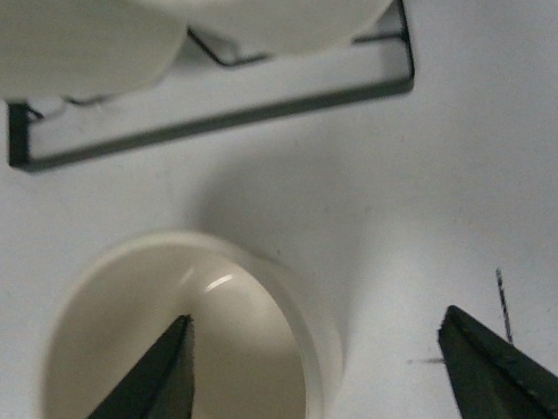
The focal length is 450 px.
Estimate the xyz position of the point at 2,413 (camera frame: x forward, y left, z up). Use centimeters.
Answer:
(24.2, 15.4, -11.4)

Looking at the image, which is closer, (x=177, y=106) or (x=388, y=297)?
(x=388, y=297)

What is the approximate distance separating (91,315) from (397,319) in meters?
0.126

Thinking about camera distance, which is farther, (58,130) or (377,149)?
(58,130)

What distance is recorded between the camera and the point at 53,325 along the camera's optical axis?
144 mm

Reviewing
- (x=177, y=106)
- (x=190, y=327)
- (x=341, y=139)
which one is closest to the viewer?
(x=190, y=327)

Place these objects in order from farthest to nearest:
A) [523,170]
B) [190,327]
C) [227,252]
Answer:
[523,170] > [227,252] > [190,327]

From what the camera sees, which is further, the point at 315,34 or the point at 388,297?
the point at 388,297

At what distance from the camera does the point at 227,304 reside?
21.5cm

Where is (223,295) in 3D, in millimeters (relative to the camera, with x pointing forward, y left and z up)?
(216, 27, -41)

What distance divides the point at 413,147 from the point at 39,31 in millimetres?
160

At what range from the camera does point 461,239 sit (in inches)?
7.84

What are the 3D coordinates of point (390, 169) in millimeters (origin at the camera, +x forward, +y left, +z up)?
(212, -51, 19)

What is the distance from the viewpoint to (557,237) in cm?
19.0

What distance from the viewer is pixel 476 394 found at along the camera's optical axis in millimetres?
91

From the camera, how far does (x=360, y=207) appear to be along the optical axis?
21.2 centimetres

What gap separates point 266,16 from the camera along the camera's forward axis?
4.01 inches

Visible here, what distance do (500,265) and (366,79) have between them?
0.103 meters

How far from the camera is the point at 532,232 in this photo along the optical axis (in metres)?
0.193

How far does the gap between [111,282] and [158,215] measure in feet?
0.287

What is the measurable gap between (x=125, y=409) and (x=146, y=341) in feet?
0.393

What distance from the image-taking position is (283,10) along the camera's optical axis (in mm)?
102

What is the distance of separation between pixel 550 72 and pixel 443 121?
4.8 cm
